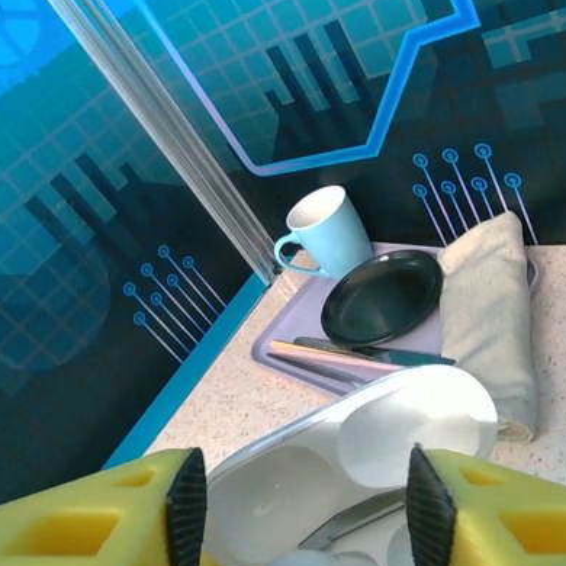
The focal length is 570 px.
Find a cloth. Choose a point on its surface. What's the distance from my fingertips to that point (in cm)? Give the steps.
Where the fingertips would meet: at (306, 478), depth ≈ 9.3 cm
Cloth: at (485, 293), depth ≈ 55.1 cm
Ahead = object depth − fingertip depth = 55.1 − 9.3 = 45.8 cm
Right of the fingertips ≈ 18.0 cm
Down from the fingertips ≈ -0.9 cm
Distance = √(ahead² + right² + down²) = √(45.8² + 18.0² + (-0.9)²) = 49.2 cm
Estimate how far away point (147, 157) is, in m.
0.788
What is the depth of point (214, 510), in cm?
10.5
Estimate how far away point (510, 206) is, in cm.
59.8
